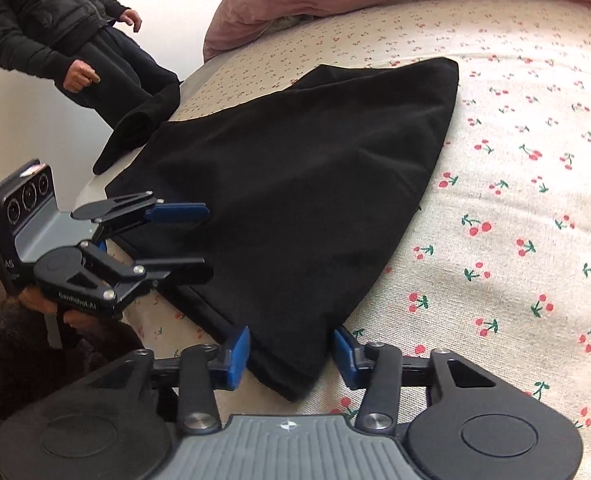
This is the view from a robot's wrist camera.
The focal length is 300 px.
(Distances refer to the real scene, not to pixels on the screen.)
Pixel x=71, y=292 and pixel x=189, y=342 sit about 97 mm from each other.
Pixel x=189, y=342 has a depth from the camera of 209 mm.
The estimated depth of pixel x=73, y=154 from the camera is 1014 mm.
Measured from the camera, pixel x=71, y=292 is 152 mm away.
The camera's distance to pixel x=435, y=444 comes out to 44 mm.
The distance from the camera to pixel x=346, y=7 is 515 mm.
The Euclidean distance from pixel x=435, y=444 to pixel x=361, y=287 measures 105 mm.
